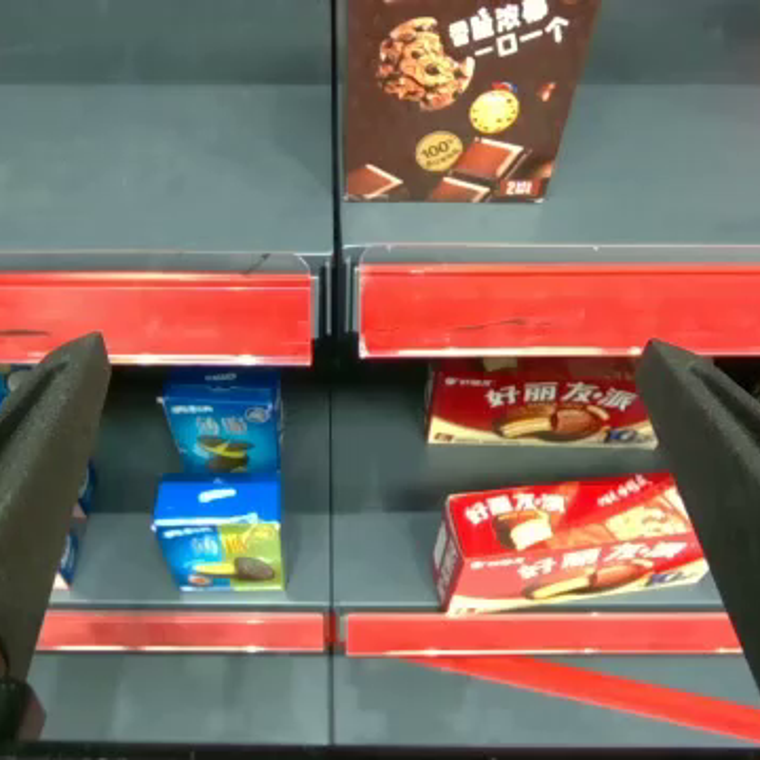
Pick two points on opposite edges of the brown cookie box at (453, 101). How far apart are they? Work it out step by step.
Actual size ≈ 8.8 cm
Edge pixels: (343, 101), (571, 101)
Size in the image = 571 - 343 = 228 px
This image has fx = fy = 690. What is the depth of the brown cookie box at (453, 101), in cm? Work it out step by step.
Depth = focal length × actual size / size in the image = 690 × 8.8 / 228 = 26.6 cm
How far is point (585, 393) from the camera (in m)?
0.592
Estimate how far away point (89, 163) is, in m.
0.316
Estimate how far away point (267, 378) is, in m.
0.543
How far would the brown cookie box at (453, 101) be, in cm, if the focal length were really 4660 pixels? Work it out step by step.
Depth = focal length × actual size / size in the image = 4660 × 8.8 / 228 = 179.9 cm
